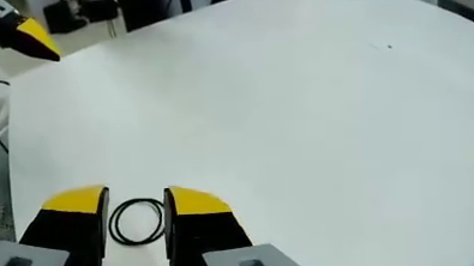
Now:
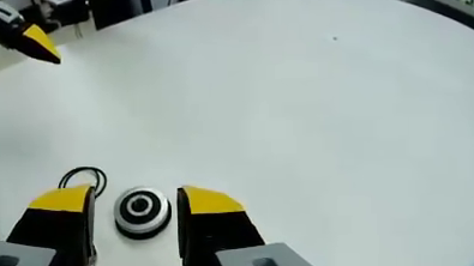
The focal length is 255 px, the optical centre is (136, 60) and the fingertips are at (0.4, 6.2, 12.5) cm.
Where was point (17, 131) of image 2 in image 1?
[45, 139]
